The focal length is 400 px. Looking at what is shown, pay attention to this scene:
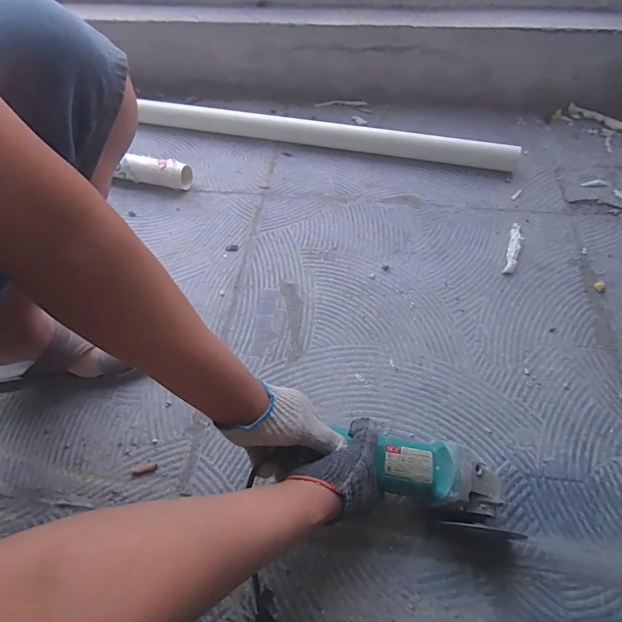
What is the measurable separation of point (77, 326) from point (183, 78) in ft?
2.99

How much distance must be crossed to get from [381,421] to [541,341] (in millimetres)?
281

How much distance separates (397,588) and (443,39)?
3.276ft

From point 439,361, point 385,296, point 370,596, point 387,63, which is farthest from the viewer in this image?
point 387,63

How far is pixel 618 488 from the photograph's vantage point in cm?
50.4

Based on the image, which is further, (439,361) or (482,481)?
(439,361)

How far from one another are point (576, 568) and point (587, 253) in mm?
496

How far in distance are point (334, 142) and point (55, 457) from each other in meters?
0.77

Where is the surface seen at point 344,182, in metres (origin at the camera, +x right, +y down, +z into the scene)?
(0.070, -0.268, 0.843)

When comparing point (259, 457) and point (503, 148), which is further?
point (503, 148)

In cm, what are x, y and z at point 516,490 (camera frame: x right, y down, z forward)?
(25.9, 22.6, 50.9)

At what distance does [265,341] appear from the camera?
64.7cm

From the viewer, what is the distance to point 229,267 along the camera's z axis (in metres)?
0.73

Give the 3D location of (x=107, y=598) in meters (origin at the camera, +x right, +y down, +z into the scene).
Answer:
(-0.111, 0.157, 0.220)

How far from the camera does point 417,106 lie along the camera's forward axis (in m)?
0.96

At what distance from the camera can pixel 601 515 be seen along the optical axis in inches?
19.27

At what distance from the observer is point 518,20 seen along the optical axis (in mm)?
861

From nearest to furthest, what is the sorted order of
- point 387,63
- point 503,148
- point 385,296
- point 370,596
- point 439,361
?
point 370,596, point 439,361, point 385,296, point 503,148, point 387,63

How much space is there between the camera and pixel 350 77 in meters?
0.93

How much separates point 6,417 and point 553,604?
743 millimetres

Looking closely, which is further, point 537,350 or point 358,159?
point 358,159

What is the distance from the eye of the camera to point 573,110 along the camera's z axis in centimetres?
90.0

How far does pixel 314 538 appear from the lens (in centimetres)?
49.5
